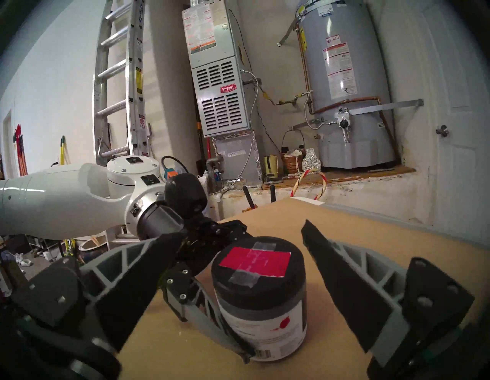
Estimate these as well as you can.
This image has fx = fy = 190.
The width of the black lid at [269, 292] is 68 millimetres.
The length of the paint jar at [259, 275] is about 103 millimetres.
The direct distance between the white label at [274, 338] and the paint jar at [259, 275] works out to 49 millimetres.
